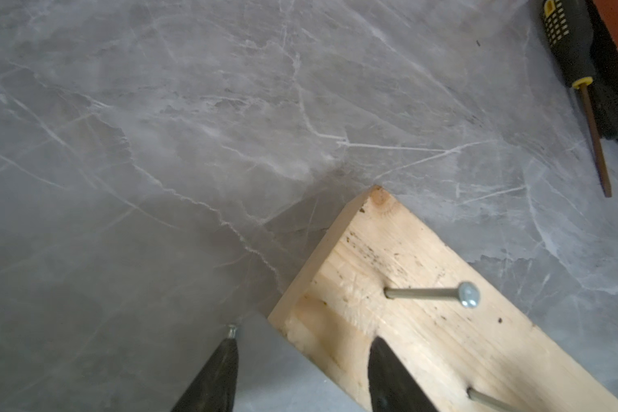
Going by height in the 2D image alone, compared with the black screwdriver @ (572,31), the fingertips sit lower.
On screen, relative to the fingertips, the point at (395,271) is higher.
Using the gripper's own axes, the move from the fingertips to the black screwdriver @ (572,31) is 0.247 m to the right, 0.104 m up and 0.225 m forward.
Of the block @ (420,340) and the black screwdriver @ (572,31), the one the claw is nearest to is the block.
